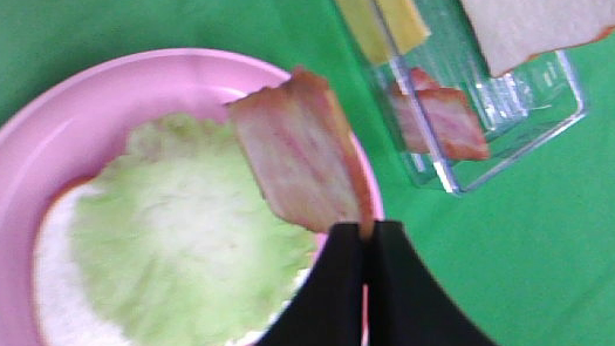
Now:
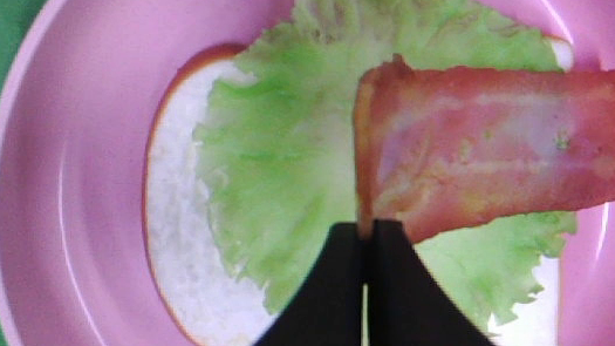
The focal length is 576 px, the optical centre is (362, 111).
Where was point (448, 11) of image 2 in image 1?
[223, 135]
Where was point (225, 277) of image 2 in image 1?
[92, 325]
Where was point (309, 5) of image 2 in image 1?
[137, 143]
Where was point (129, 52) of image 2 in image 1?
[13, 189]
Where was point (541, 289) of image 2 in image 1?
hidden
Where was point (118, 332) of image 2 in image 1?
out of view
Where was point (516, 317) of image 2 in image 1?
hidden
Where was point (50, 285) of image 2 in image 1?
out of view
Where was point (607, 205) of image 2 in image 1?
hidden
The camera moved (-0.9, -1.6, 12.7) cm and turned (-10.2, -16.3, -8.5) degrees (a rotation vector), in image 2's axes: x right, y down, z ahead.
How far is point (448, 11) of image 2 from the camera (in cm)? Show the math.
In image 1: (223, 135)
Lens distortion: small
Corrected for the turn = (223, 135) rotated by (10.2, 16.3, 8.5) degrees = (394, 24)
Shift in x = 394 − 448 = -54 px
Pixels from centre = 394 − 362 = 32 px
Depth = (focal length × move right − pixels from centre × move ahead) ÷ shift = (576 × (-0.9) − 32 × 12.7) ÷ (-54) = (-518.4 − 406.4) ÷ (-54) = -924.8 ÷ (-54) = 17.1 cm
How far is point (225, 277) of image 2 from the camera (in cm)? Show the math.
In image 1: (92, 325)
Lens distortion: small
Corrected for the turn = (92, 325) rotated by (10.2, 16.3, 8.5) degrees = (262, 176)
Shift in y = 176 − 277 = -101 px
Pixels from centre = 176 − 111 = 65 px
Depth = (focal length × move down − pixels from centre × move ahead) ÷ shift = (576 × (-1.6) − 65 × 12.7) ÷ (-101) = (-921.6 − 825.5) ÷ (-101) = -1747.1 ÷ (-101) = 17.3 cm
